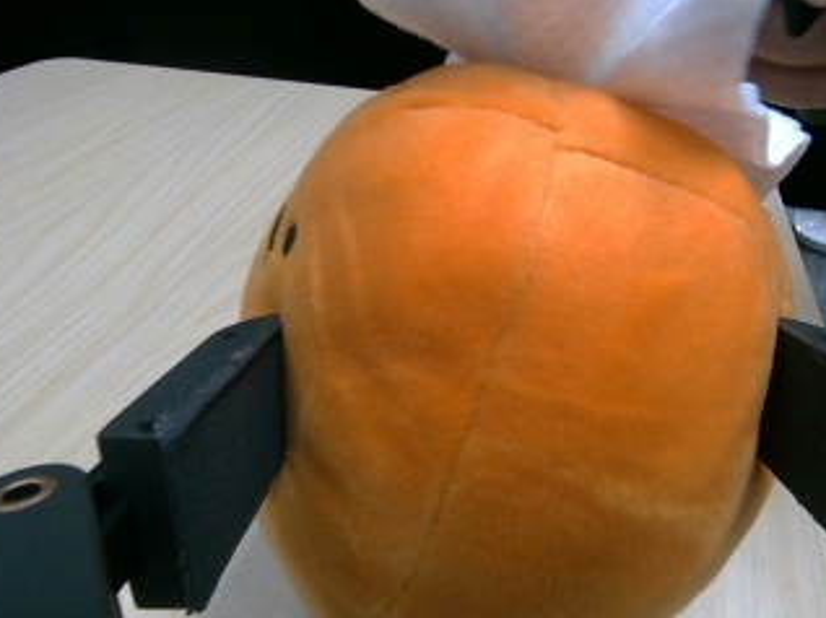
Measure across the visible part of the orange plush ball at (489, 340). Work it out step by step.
Actual size ≈ 7.1 cm
Opposite edges: (284, 340), (772, 340)
Size in pixels = 772 − 284 = 488 px
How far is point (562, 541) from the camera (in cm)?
7.0
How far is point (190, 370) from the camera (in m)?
0.072
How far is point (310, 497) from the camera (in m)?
0.079
